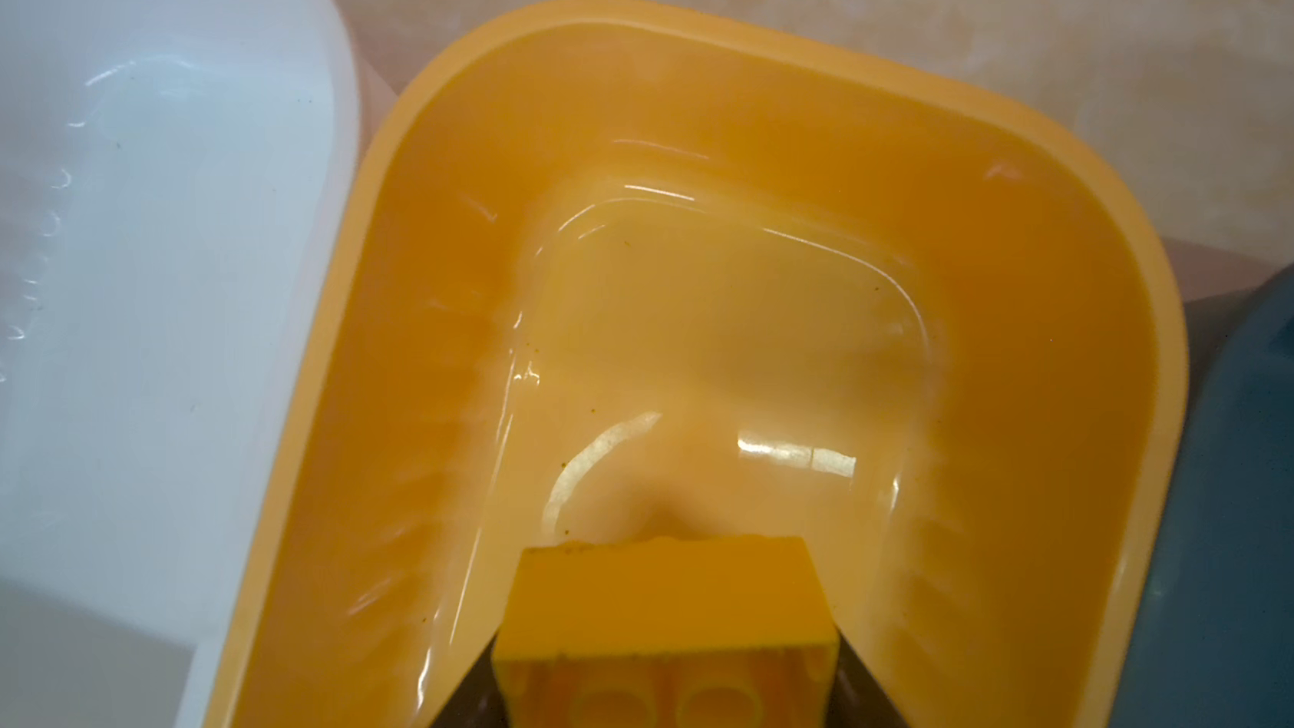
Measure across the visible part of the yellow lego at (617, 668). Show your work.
Actual span: about 4.7 cm
Endpoints: (494, 671), (835, 663)
Span in pixels = sqrt((835 - 494)^2 + (671 - 663)^2) = 341 px
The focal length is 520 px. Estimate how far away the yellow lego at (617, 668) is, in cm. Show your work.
Depth = focal length * actual span / span in pixels = 520 * 4.7 / 341 = 7.2 cm
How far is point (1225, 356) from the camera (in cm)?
9.3
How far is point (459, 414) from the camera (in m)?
0.16
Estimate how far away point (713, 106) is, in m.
0.12
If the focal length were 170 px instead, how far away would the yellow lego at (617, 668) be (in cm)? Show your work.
Depth = focal length * actual span / span in pixels = 170 * 4.7 / 341 = 2.3 cm
